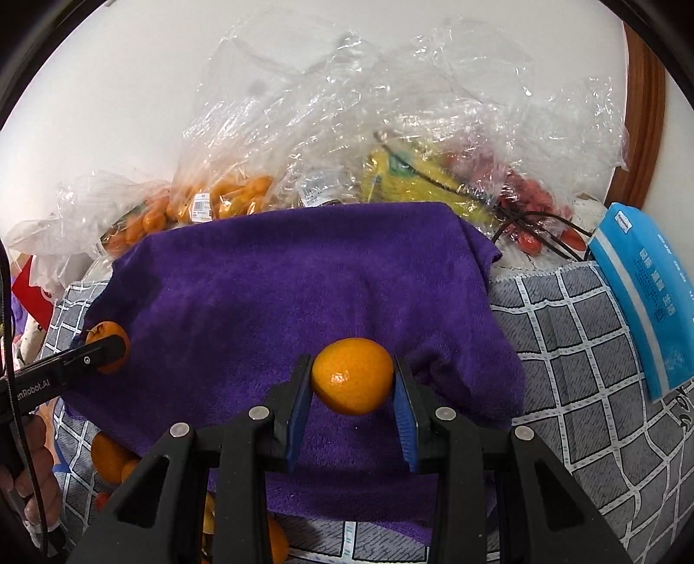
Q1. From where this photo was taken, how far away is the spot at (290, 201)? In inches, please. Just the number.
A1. 9.6

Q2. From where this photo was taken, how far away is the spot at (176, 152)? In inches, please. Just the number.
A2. 12.0

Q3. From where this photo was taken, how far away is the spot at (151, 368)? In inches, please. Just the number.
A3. 6.5

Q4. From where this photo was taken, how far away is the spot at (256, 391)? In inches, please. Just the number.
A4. 5.9

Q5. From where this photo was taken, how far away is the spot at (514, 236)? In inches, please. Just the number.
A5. 8.1

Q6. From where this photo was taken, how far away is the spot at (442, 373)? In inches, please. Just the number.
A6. 5.4

